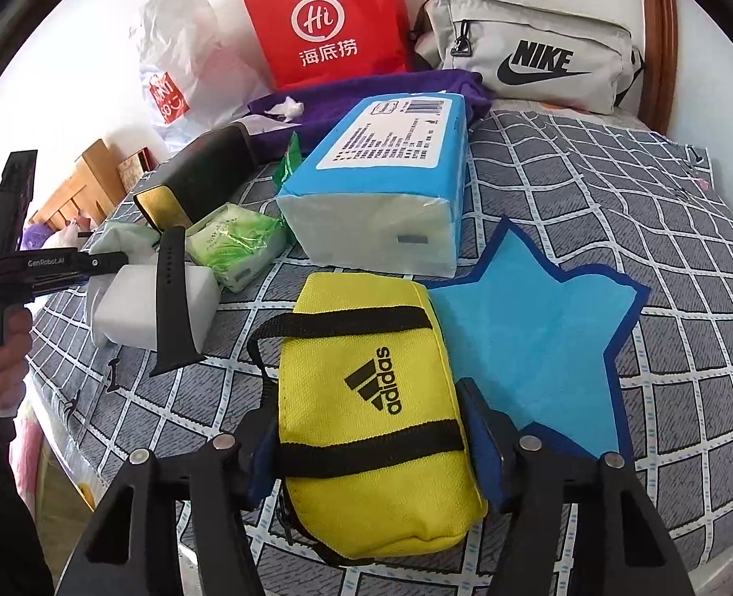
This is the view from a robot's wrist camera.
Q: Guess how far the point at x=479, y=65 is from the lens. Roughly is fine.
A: That's 0.31 m.
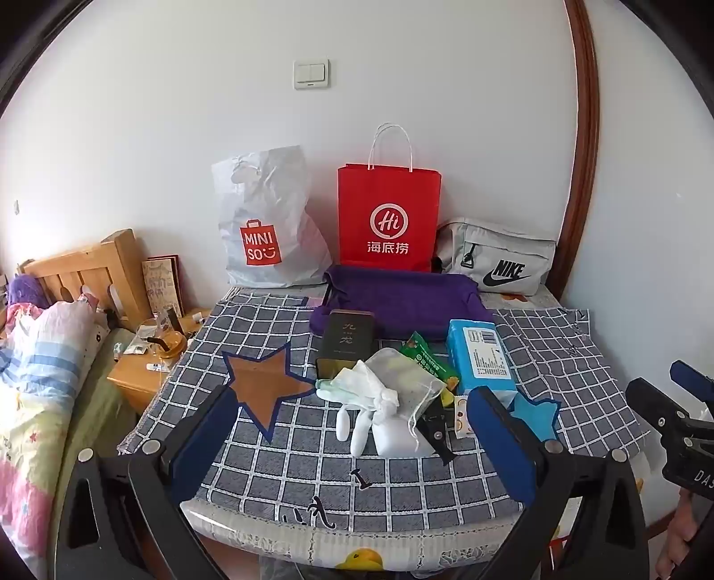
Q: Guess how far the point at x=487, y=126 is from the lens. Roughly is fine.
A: That's 0.54 m.
